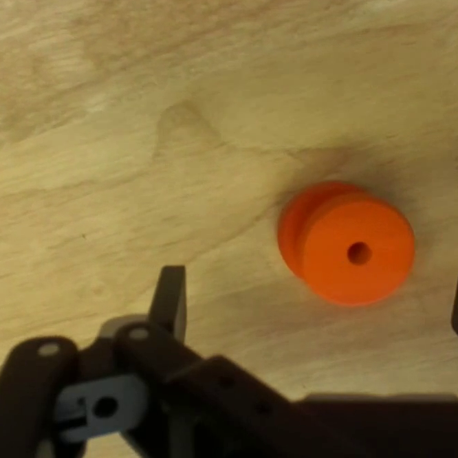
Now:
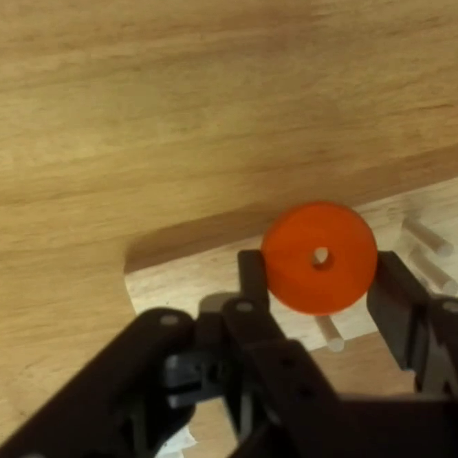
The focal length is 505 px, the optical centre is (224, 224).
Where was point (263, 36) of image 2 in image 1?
out of view
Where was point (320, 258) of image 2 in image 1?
moved
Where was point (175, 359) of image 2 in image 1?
on the gripper
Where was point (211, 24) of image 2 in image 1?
out of view
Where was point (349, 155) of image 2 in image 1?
out of view
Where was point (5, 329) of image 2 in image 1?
out of view
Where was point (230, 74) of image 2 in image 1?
out of view
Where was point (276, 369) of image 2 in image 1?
on the gripper
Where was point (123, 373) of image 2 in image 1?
on the gripper
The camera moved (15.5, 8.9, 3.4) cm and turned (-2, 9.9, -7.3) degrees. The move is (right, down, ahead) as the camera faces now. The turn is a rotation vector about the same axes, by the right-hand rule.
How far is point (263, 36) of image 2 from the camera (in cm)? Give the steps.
Match in image 1: out of view, so can't triangulate
Estimated depth ≈ 17.2 cm
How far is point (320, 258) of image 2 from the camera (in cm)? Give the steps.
Match in image 1: it moved, so can't triangulate
Estimated depth ≈ 15.8 cm
